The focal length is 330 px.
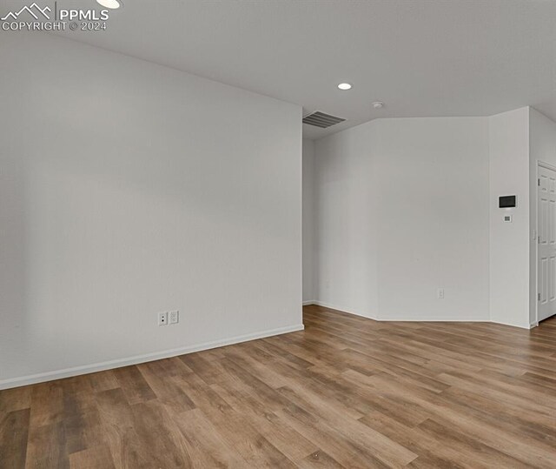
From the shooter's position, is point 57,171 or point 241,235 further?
point 241,235

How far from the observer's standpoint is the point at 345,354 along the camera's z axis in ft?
10.4

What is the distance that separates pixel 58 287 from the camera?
8.55 feet

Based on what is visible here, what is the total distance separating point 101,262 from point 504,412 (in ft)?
10.3

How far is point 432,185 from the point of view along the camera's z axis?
4500 mm

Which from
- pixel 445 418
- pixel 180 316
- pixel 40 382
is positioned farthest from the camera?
pixel 180 316

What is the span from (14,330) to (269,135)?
2.95 m

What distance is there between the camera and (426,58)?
2951 mm

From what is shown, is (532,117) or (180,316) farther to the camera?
(532,117)

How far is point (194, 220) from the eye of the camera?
3256mm

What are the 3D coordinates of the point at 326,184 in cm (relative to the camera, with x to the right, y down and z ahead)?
(79, -81, 545)

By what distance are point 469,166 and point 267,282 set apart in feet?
10.3

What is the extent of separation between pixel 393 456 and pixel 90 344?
2382 millimetres

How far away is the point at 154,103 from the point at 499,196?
168 inches

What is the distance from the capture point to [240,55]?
9.56 ft

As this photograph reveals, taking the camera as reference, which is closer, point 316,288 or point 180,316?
point 180,316

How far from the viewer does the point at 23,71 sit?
2.52m

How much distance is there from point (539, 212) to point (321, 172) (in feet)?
9.97

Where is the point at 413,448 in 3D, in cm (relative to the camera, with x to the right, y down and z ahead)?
(72, 114, 176)

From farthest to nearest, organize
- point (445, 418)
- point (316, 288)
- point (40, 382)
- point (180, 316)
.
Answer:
point (316, 288) > point (180, 316) > point (40, 382) > point (445, 418)

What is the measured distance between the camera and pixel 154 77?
10.1 ft

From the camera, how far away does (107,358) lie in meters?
2.81

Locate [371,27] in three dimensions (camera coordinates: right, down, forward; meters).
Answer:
(0.70, -1.56, 2.50)
